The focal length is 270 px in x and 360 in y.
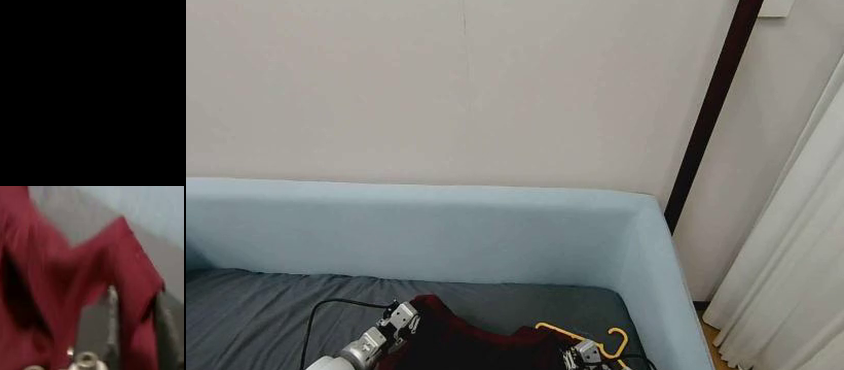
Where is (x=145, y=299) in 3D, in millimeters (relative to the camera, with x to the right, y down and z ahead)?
(24, 7, 121)

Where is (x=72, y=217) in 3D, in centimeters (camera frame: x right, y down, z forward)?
(-3.5, -8.6, 52.7)

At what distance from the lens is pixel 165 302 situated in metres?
0.112

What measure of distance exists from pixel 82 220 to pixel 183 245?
8.19 inches

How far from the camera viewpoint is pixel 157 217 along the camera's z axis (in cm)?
57.0

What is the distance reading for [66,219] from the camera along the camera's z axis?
20.26 inches

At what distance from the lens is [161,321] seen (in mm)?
109

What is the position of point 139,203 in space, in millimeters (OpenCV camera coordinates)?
(104, -121, 590)

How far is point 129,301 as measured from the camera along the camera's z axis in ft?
0.412

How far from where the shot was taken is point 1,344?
289 mm

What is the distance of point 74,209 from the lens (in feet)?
1.794

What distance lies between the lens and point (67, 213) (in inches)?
20.82

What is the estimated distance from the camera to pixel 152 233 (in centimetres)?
57.1
